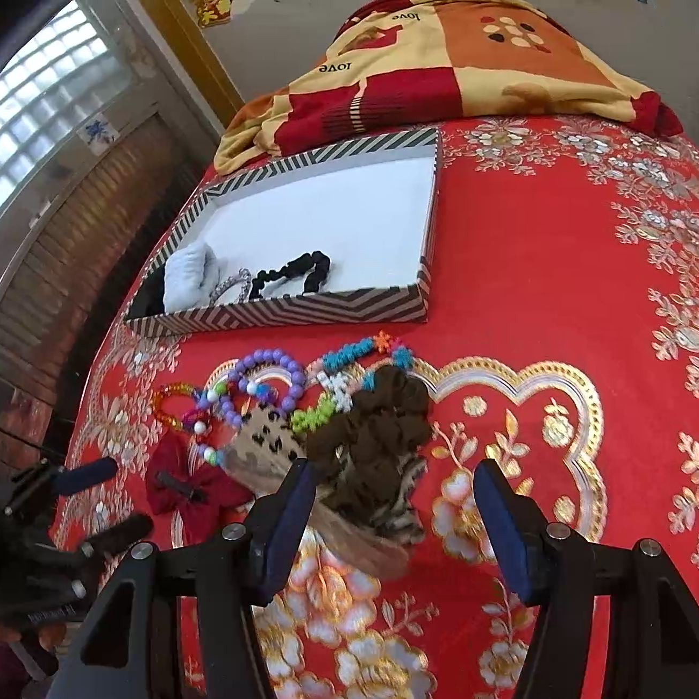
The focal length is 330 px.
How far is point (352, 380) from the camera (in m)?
0.202
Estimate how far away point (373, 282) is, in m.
0.233
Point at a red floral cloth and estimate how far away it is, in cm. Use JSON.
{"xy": [614, 338], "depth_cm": 16.9}
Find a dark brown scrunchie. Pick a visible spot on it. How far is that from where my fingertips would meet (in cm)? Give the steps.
Where the fingertips would meet: pixel (392, 472), depth ~ 12.9 cm
Dark brown scrunchie: pixel (384, 426), depth ~ 16.3 cm
Forward = object depth - fingertip depth = 16.3 - 12.9 = 3.4 cm
Right of the fingertips ~ -0.3 cm
Down from the fingertips ~ -1.4 cm
Distance = sqrt(forward**2 + right**2 + down**2) = sqrt(3.4**2 + (-0.3)**2 + (-1.4)**2) = 3.7 cm
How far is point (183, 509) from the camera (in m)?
0.187
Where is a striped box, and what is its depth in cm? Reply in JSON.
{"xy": [399, 304], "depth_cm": 19.2}
